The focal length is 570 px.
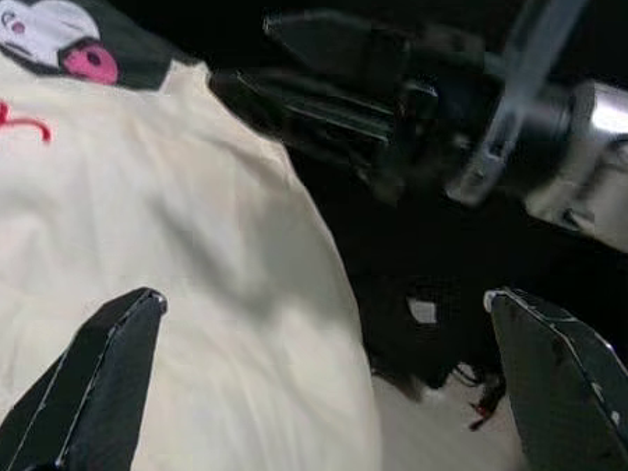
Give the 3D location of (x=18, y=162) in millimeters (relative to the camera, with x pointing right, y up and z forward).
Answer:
(-144, 35, 269)

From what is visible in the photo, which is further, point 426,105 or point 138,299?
point 426,105

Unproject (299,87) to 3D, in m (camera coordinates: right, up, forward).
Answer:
(-0.006, 0.061, 0.232)

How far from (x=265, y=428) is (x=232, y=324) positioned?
2.07 inches

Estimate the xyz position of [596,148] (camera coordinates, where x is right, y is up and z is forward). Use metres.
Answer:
(0.109, 0.034, 0.224)

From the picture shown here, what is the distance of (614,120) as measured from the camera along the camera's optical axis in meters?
0.220

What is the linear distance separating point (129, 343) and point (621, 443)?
7.1cm

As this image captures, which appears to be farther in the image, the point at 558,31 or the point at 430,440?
the point at 430,440

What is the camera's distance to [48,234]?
0.260 m

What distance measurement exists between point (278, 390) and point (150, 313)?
7.48 inches

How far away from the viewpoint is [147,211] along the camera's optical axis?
29.8 centimetres

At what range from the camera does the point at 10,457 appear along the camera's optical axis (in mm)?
67

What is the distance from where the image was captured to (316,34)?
227 millimetres

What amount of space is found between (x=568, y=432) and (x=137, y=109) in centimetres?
33.4

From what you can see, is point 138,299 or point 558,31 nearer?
point 138,299

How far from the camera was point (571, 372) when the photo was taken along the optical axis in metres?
0.085

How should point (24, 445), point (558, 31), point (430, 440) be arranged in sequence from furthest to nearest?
point (430, 440)
point (558, 31)
point (24, 445)

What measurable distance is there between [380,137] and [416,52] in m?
0.035

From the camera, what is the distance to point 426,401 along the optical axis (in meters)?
0.997

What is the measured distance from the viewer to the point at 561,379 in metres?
0.088

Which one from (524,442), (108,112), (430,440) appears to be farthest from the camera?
(430,440)

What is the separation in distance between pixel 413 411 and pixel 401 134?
32.67 inches

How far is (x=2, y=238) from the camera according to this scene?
0.246 metres
